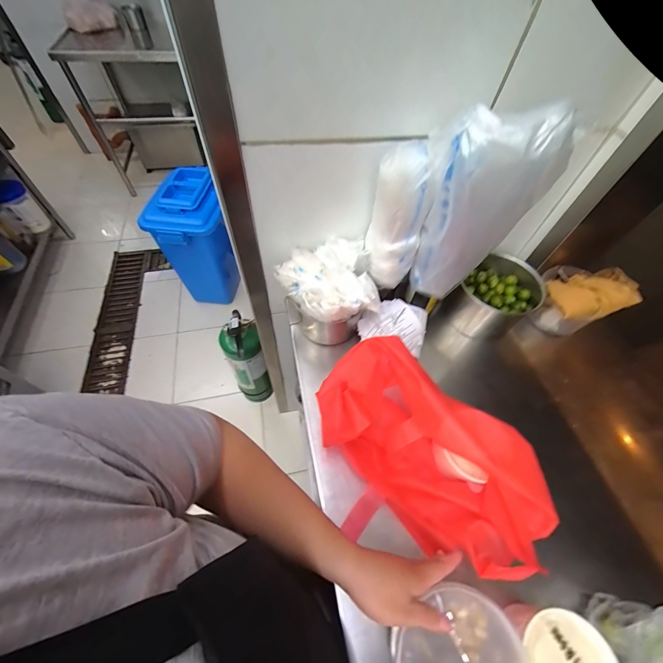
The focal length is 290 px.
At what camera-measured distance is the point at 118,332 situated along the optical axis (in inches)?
61.24

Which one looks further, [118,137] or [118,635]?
[118,137]

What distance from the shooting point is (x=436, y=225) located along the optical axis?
46.2 cm

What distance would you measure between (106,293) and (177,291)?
0.37m

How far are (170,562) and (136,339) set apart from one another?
1.63 m

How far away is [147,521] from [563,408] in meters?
0.70

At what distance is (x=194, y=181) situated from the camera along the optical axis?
1.28m

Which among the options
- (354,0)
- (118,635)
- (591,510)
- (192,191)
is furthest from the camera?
(192,191)

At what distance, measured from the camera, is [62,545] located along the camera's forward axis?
0.467ft

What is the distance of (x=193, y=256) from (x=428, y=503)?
1.34 meters

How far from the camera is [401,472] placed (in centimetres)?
46.3

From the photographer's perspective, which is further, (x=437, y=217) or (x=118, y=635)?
(x=437, y=217)

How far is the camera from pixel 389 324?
1.954 ft

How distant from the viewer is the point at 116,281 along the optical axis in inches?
67.29

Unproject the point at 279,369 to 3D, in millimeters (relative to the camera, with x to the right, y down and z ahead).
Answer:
(-180, 131, 1013)

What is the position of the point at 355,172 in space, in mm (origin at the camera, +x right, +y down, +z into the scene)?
(41, -274, 507)

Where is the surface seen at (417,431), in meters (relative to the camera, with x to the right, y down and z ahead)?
(0.129, 0.149, 0.440)

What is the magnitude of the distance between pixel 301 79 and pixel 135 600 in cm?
54.1

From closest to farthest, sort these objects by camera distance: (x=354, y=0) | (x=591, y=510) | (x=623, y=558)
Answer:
(x=354, y=0)
(x=623, y=558)
(x=591, y=510)

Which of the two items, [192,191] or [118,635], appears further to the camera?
[192,191]

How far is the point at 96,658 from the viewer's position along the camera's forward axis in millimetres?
130

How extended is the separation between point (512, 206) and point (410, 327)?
27.3 centimetres

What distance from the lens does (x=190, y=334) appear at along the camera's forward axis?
5.113 feet
